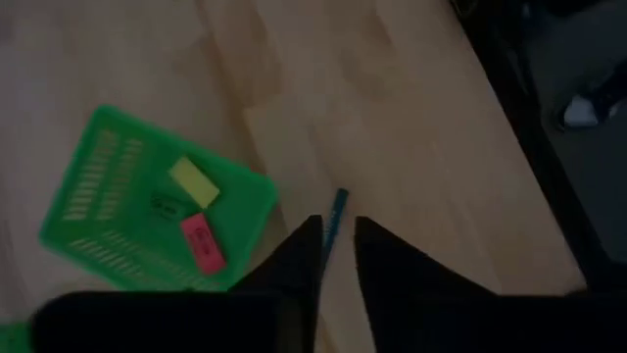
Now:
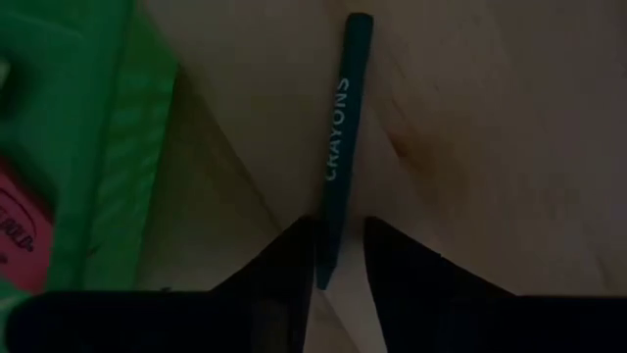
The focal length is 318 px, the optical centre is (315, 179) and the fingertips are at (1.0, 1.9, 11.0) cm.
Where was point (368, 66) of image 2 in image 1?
[344, 207]
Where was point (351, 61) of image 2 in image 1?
[337, 205]
